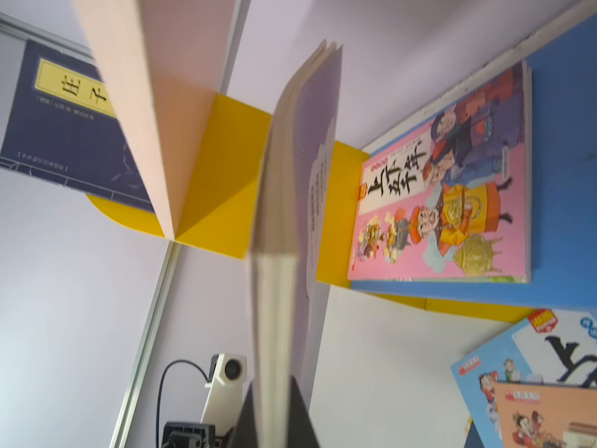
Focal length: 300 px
Question: the depth at the surface at [554, 49]?
Answer: 260 mm

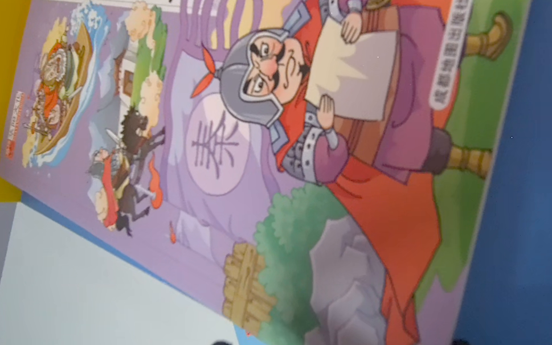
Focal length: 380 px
Question: the depth at the surface at [237, 107]?
Answer: 127 mm

